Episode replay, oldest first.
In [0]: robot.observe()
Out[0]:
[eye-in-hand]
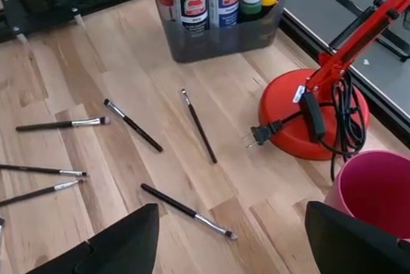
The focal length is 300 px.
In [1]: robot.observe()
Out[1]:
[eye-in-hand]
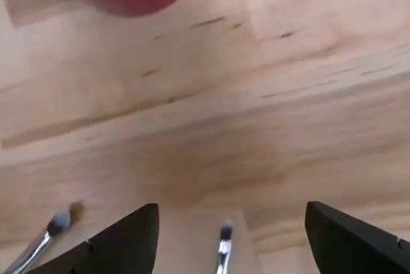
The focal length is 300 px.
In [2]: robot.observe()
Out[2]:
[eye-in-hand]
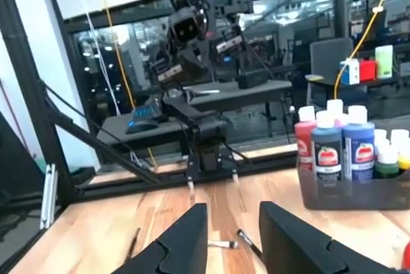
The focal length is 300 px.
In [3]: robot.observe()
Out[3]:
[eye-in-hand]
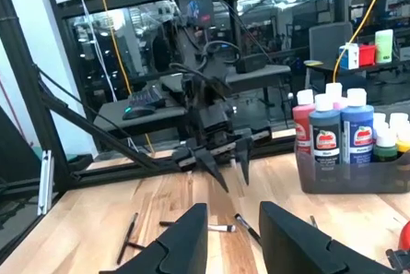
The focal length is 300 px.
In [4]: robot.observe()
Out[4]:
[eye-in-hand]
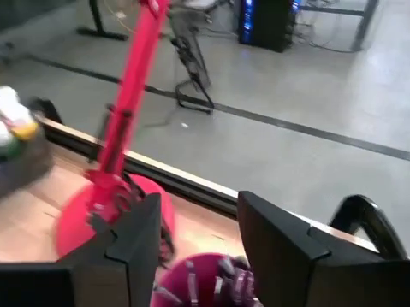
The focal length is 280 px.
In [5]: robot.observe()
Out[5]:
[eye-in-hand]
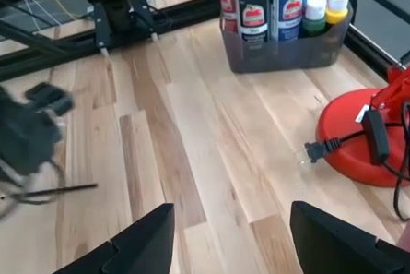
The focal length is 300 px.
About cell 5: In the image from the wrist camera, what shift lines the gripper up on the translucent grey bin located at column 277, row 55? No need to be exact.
97mm right, 47mm up
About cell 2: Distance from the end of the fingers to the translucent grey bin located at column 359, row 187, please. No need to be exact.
445mm
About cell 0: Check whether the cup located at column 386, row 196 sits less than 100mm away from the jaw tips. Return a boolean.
false
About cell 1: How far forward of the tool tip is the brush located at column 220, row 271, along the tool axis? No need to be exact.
10mm
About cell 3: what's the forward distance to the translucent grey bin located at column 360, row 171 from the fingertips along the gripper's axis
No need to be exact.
352mm
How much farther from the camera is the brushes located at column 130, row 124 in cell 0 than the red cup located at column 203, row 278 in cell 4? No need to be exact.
239mm
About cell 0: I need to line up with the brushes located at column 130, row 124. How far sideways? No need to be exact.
125mm left
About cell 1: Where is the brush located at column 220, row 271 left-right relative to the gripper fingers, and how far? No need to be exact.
6mm left
